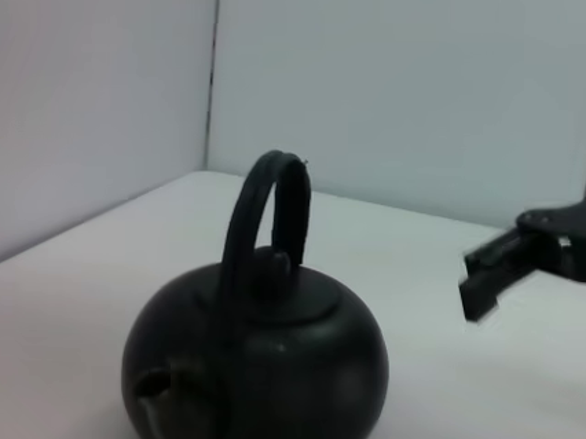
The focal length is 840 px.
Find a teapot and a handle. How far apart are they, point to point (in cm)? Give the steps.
Teapot: pixel (259, 377), depth ≈ 37.5 cm
Handle: pixel (292, 208), depth ≈ 44.3 cm
Offset in the image plane ≈ 7.4 cm
Depth offset = 44.3 − 37.5 = 6.8 cm
Straight-line distance = √(offset in the image plane² + depth offset²) = √(7.4² + 6.8²) = 10.0 cm
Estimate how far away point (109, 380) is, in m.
0.491
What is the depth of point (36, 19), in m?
0.615
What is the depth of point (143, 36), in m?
0.757
